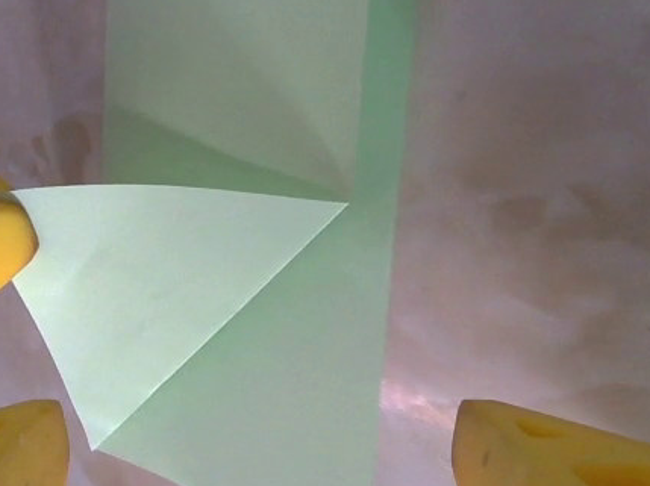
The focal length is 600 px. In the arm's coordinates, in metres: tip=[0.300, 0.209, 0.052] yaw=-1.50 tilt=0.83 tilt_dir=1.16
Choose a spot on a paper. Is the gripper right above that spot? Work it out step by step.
Paper: at (258, 18)
Where the gripper would land: (401, 360)
Gap right in the picture ≈ -0.038 m
Gap up in the picture ≈ 0.074 m
Picture right, in the arm's axes = (cos(yaw), sin(yaw)) = (cos(-1.50), sin(-1.50)) = (0.071, -0.997)
Picture up, in the arm's axes = (-sin(yaw), cos(yaw)) = (0.997, 0.071)
Move = gap right * picture right + gap up * picture up = -0.038 * (0.071, -0.997) + 0.074 * (0.997, 0.071) = (0.071, 0.043) m
Target = tip + move = (0.300, 0.209) + (0.071, 0.043) = (0.371, 0.252) m
Distance to move = sqrt(0.071^2 + 0.043^2) = 0.083 m
Lined up (within 0.02 m)? 0.083 >= 0.02, so no
